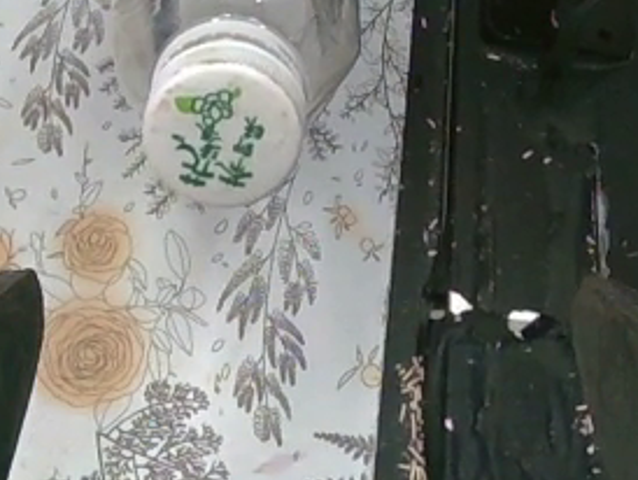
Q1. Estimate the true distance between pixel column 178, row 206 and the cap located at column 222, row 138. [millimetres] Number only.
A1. 199

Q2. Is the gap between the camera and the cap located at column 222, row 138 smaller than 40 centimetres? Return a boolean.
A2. True

